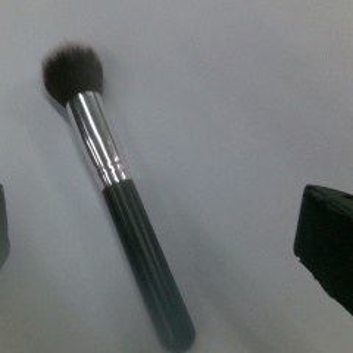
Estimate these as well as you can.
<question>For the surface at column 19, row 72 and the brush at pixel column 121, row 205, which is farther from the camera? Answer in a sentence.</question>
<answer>That's the surface at column 19, row 72.</answer>
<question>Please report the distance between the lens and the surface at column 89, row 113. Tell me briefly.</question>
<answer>Depth: 157 mm.</answer>
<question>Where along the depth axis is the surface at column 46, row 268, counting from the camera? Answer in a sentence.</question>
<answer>That's 152 mm.</answer>
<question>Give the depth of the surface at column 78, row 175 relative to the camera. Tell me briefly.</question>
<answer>About 167 mm.</answer>
